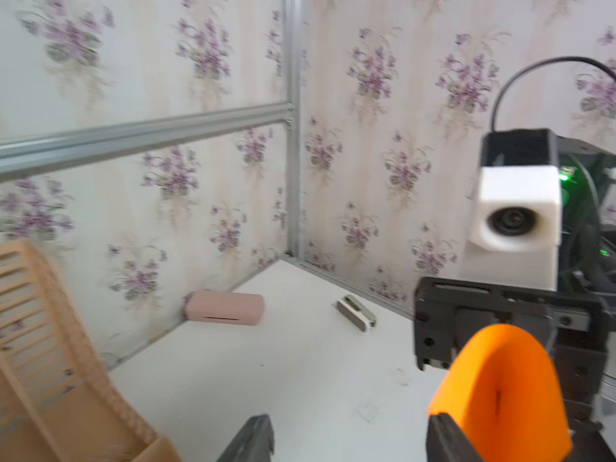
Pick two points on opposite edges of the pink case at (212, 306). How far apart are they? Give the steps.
True span ~ 17.1 cm
Edges: (185, 304), (263, 310)
Span in pixels = sqrt((263 - 185)**2 + (310 - 304)**2) = 78 px
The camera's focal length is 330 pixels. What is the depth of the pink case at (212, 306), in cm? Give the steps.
Distance = focal length * true span / span in pixels = 330 * 17.1 / 78 = 72.3 cm
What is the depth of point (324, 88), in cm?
81.2
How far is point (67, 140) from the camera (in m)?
0.466
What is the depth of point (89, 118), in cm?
50.7
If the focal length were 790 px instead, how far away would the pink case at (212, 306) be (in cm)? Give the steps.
Distance = focal length * true span / span in pixels = 790 * 17.1 / 78 = 173.2 cm
